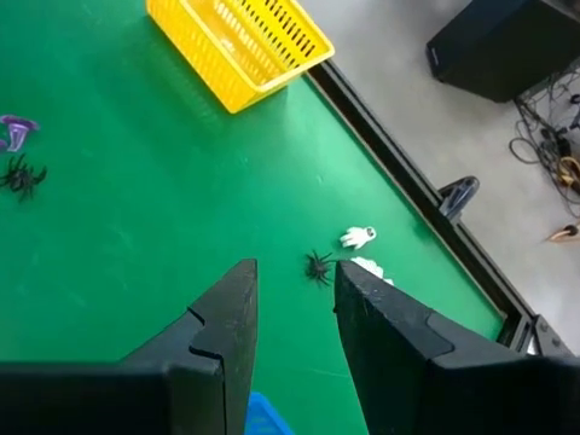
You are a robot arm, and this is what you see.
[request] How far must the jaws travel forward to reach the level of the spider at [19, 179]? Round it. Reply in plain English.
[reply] Roughly 15 centimetres.
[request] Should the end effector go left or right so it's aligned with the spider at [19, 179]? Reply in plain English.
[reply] Going by the photo, left.
